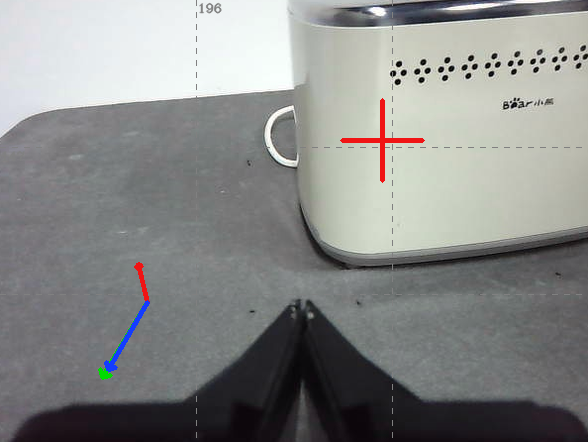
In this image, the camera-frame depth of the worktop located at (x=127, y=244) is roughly 0.388m.
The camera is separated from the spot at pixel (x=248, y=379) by 0.087m.
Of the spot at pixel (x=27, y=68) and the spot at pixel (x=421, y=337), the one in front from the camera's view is the spot at pixel (x=421, y=337).
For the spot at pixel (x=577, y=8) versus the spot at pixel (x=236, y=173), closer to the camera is the spot at pixel (x=577, y=8).
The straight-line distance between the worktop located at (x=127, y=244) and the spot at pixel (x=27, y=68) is 0.472m.
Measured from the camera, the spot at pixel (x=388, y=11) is 0.233m away.
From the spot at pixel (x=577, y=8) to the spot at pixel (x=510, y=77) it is 0.046m.
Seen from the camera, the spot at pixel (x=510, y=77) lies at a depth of 0.255m.
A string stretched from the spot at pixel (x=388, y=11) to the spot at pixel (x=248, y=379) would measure 0.210m.
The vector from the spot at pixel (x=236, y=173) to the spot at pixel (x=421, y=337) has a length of 0.284m.
